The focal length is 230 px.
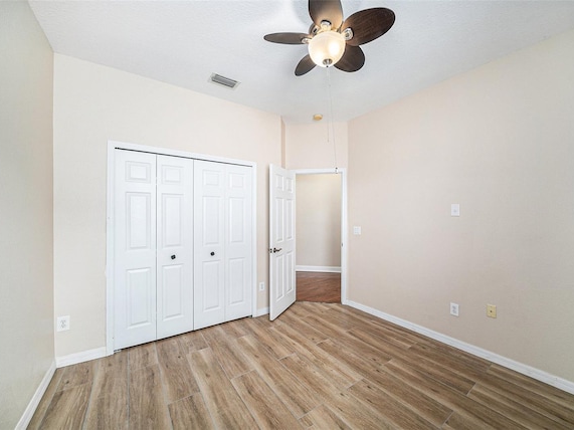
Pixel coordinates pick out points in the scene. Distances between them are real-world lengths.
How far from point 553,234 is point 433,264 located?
3.12 feet

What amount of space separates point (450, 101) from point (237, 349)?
3.34 metres

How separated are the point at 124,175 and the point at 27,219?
84 centimetres

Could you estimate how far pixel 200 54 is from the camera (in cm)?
202

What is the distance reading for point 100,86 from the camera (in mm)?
2163

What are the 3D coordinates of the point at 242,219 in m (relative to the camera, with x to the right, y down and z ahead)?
(-0.57, 0.06, 2.94)

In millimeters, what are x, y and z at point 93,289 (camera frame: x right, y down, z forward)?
(-1772, 690, 2109)

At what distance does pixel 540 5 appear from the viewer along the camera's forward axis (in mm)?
1492

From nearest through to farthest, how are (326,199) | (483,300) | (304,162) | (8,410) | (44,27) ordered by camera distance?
(8,410), (44,27), (483,300), (304,162), (326,199)

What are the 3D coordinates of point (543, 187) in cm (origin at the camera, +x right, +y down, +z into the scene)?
(207, -22, 179)

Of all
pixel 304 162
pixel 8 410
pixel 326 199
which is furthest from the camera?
pixel 326 199

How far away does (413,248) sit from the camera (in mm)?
2648

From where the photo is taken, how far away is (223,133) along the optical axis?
111 inches

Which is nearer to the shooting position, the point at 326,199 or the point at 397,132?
the point at 397,132

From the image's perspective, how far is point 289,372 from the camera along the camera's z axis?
6.27 ft

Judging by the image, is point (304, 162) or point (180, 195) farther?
point (304, 162)

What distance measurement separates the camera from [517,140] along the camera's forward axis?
1.92 metres

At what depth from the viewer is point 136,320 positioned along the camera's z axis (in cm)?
229

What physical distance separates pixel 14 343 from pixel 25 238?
63cm

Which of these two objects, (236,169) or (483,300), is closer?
(483,300)

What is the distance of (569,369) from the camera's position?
166cm

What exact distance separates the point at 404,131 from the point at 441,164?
0.62 meters

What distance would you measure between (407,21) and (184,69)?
1.98 m
